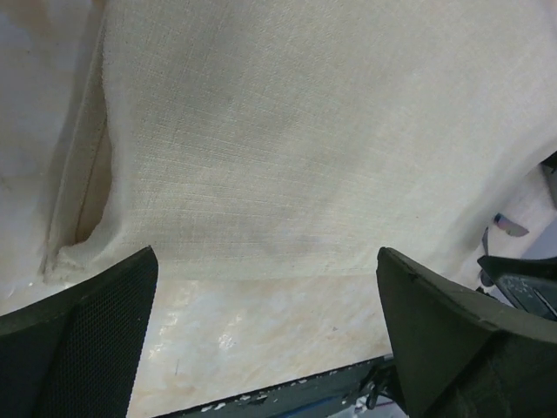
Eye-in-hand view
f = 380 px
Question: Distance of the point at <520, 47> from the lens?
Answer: 291 millimeters

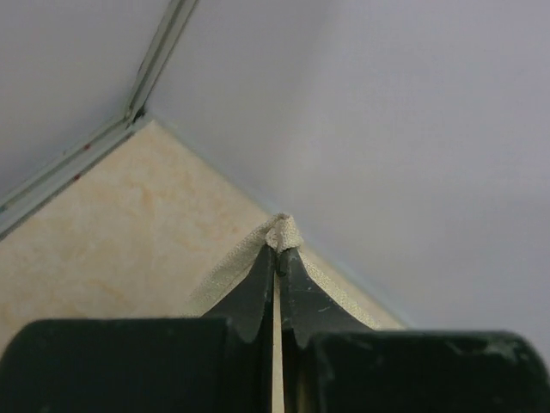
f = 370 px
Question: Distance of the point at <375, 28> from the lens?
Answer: 542 millimeters

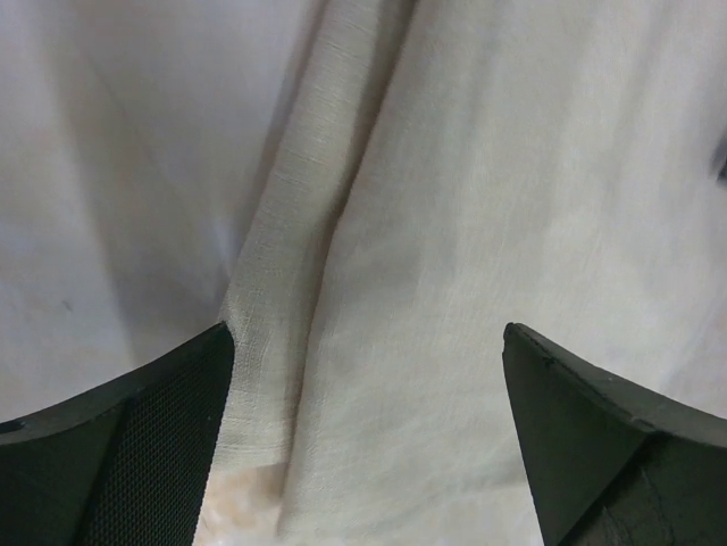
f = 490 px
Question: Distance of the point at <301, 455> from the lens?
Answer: 183 millimeters

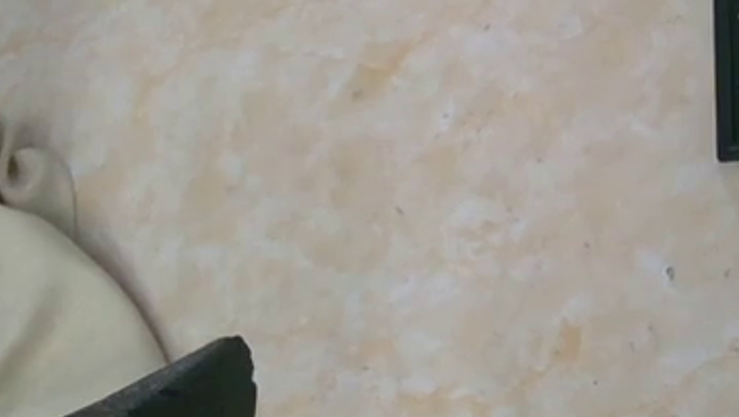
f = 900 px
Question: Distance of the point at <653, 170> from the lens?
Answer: 402 millimeters

